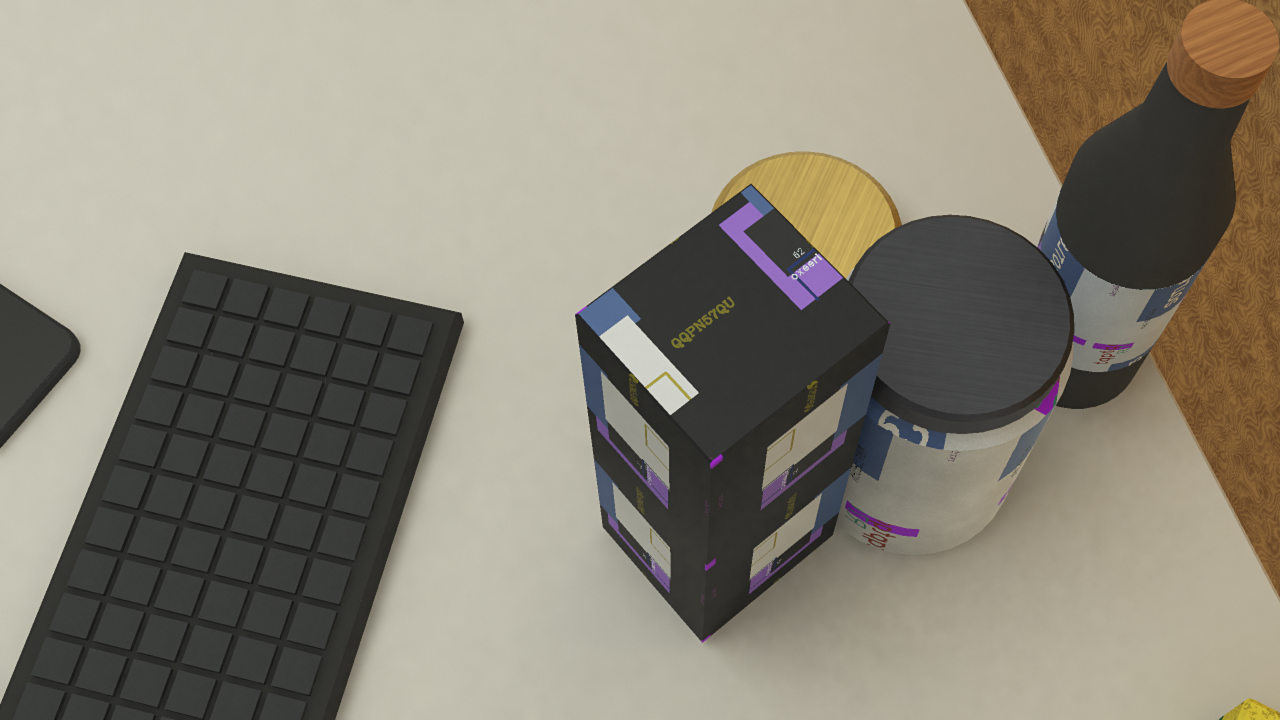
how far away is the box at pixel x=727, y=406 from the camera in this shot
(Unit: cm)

It's roughly 49.4 cm from the lens.

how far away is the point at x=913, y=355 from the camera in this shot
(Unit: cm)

It's roughly 56.7 cm from the lens.

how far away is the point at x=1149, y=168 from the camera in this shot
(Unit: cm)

It's roughly 56.4 cm from the lens.

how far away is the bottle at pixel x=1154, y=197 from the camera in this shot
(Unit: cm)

It's roughly 57.0 cm from the lens.

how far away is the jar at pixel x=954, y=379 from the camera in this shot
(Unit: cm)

It's roughly 56.4 cm from the lens.

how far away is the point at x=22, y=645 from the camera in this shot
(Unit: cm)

It's roughly 68.2 cm from the lens.

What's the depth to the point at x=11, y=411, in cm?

About 71.6 cm from the camera.

